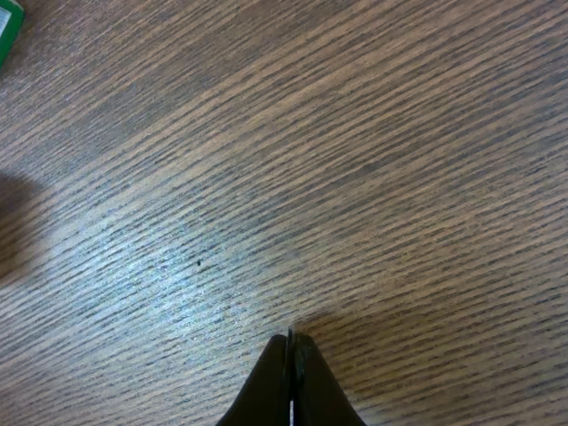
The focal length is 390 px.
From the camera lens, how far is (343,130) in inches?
4.07

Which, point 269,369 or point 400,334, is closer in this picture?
point 269,369

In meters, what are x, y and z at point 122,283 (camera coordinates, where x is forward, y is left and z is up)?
(0.120, 0.050, -0.022)

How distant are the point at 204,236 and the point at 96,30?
0.08m

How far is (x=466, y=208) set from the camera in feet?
0.31

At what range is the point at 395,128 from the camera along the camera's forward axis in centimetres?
10.0

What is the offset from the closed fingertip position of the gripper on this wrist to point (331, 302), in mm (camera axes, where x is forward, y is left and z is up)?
(9, -11, 10)

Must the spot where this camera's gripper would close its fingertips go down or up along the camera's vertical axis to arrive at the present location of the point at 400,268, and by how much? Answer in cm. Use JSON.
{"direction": "up", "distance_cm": 2.0}

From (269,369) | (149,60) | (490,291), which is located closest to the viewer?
(269,369)

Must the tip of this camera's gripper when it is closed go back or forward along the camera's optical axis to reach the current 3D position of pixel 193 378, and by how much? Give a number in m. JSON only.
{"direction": "forward", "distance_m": 0.021}

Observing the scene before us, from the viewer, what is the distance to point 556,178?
9.0 cm

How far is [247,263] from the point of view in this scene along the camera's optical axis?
0.363ft

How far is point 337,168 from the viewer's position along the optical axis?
0.10 m

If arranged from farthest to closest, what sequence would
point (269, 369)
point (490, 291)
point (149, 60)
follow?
point (149, 60)
point (490, 291)
point (269, 369)

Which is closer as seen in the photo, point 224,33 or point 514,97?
point 514,97

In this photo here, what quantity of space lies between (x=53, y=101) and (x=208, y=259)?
7.6 cm

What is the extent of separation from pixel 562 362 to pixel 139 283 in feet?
0.38

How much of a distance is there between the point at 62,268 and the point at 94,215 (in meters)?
0.02

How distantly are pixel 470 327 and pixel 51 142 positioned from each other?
13.9 centimetres

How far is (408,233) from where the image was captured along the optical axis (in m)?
0.10

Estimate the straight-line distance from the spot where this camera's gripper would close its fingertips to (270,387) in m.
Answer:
0.03

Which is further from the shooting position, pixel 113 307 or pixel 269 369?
pixel 113 307

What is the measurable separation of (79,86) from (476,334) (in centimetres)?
13.8

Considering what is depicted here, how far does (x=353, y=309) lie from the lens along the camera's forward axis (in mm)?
102

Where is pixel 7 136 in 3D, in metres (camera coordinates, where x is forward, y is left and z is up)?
(0.134, 0.095, 0.026)

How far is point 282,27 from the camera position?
0.11 m

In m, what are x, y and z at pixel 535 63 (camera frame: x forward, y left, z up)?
(0.091, -0.061, 0.036)
